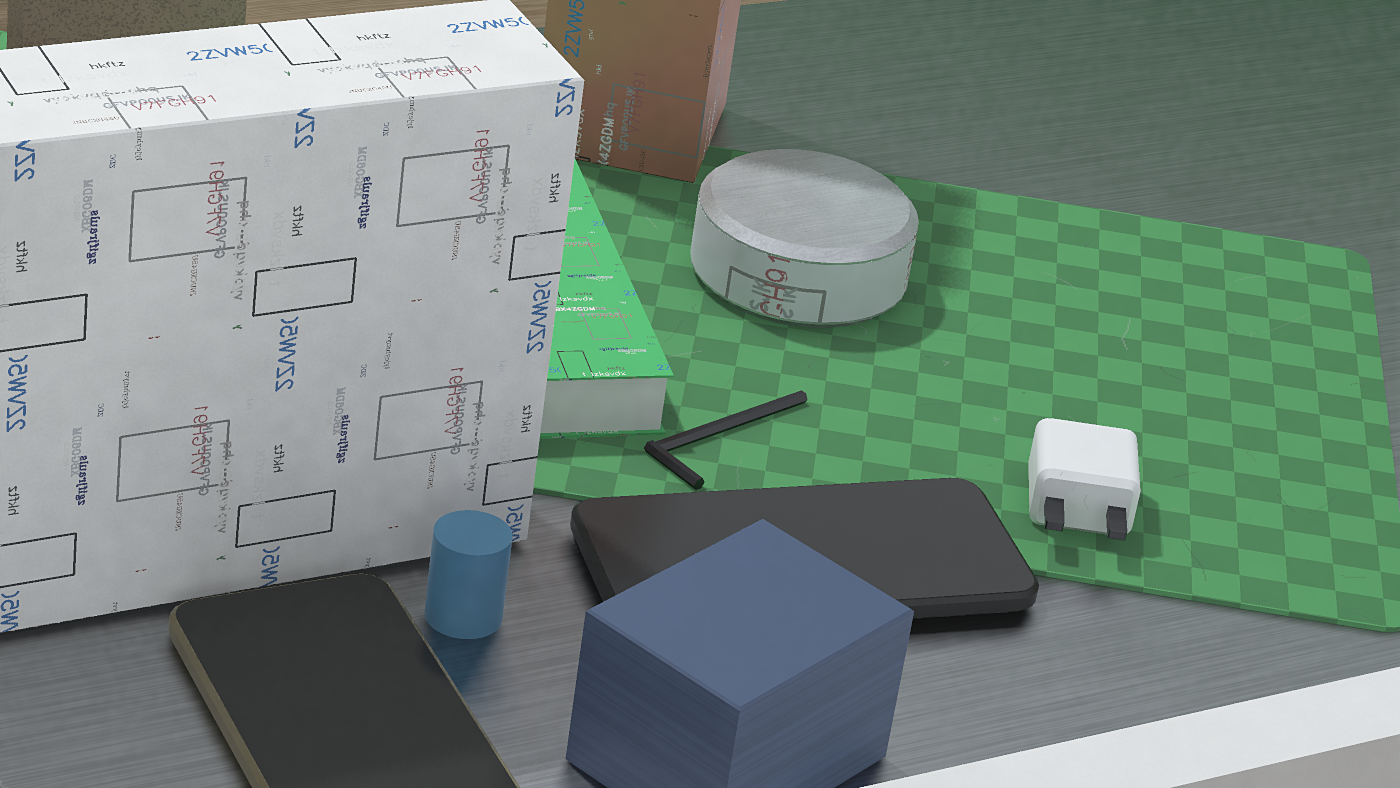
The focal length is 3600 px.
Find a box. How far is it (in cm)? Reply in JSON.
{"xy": [739, 672], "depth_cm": 107.4}
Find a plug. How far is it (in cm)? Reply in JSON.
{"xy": [1083, 478], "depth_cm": 125.5}
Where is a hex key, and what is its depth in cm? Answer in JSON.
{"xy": [711, 430], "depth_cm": 128.7}
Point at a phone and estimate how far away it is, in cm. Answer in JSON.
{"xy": [852, 524], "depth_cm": 123.8}
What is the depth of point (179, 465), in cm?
113.4
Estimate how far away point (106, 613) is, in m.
1.152
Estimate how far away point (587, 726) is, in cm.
110.9
